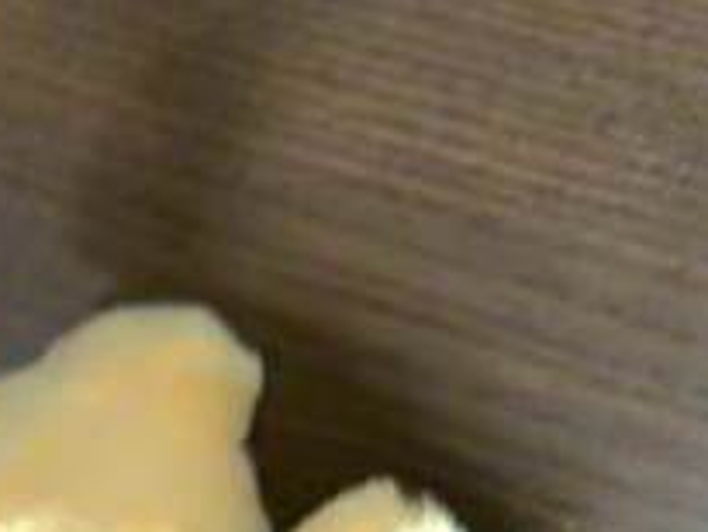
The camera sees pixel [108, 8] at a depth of 0.176 metres.
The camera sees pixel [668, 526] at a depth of 0.174 metres.
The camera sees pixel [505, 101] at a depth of 0.168 metres.
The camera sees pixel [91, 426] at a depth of 0.146 metres.
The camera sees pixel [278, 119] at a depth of 0.174 metres.
